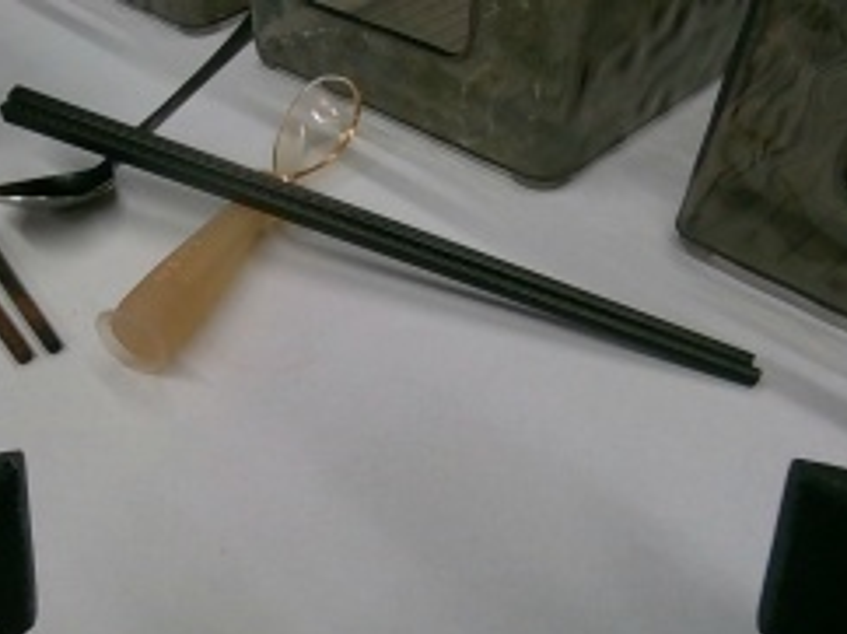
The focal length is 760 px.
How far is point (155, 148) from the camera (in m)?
0.229
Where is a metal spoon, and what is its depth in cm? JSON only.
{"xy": [57, 190], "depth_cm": 24.3}
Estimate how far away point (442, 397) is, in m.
0.186
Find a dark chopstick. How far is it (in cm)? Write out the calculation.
Position in the image: (36, 113)
Endpoints: (7, 101), (758, 372)
Apparent span = √((758 − 7)² + (372 − 101)²) = 798 px
Actual span ≈ 23.2 cm
Distance = focal length × actual span / apparent span = 760 × 23.2 / 798 = 22.1 cm
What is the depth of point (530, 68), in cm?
21.4
